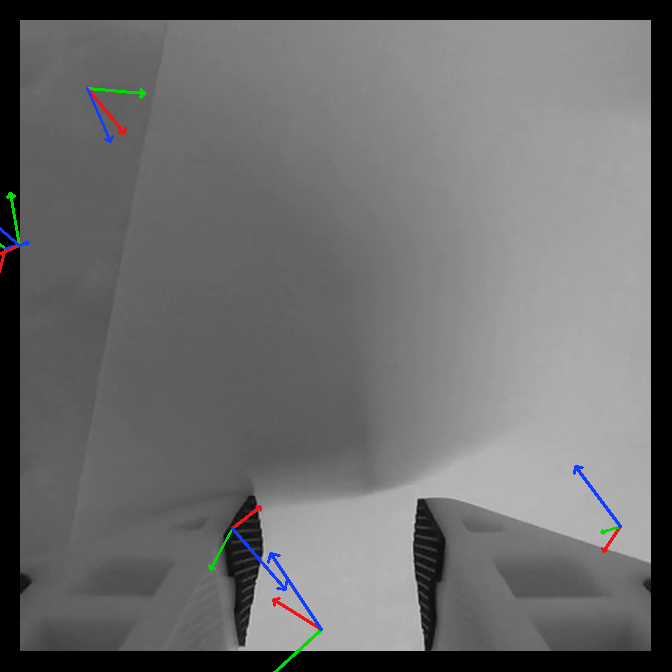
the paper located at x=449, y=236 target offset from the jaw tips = 18 mm to the right, 46 mm up, 17 mm forward.
